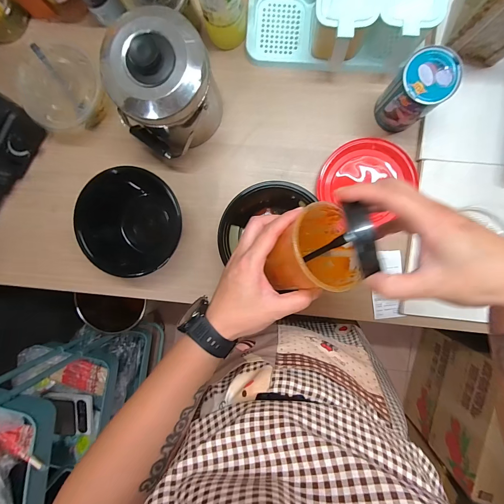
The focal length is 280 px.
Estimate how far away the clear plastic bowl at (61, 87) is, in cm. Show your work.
Endpoints: (61, 44), (61, 131)
Real size ~ 14.8 cm
Apparent size = 131 - 44 = 87 px
Distance = focal length * real size / apparent size = 280 * 14.8 / 87 = 47.6 cm
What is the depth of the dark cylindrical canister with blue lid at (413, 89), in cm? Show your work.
Endpoints: (455, 52), (380, 127)
Real size ~ 15.9 cm
Apparent size = sqrt((455 - 380)**2 + (127 - 52)**2) = 106 px
Distance = focal length * real size / apparent size = 280 * 15.9 / 106 = 42.0 cm
